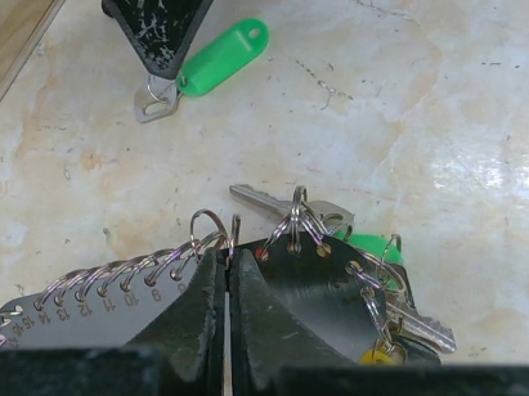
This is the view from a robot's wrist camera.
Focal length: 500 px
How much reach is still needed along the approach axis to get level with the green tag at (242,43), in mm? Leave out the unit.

119

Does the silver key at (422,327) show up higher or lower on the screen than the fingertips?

lower

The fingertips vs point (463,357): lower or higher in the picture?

higher

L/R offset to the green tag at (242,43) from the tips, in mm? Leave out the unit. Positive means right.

+4

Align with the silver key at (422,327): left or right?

right

